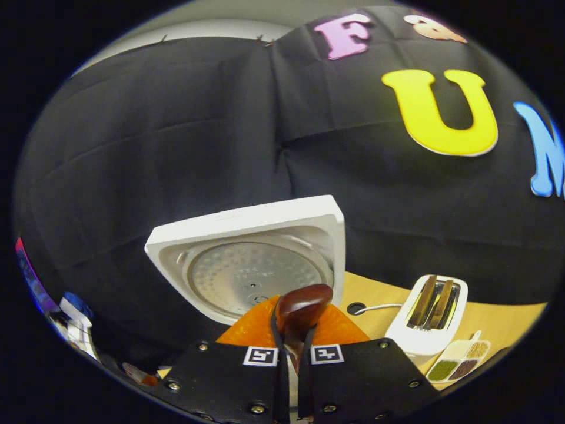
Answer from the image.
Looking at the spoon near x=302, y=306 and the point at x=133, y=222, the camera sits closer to the spoon near x=302, y=306.
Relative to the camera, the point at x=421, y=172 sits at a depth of 39.9 centimetres.
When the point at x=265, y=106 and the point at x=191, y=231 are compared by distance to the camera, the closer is the point at x=191, y=231.
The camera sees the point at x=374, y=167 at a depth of 50.0 centimetres.
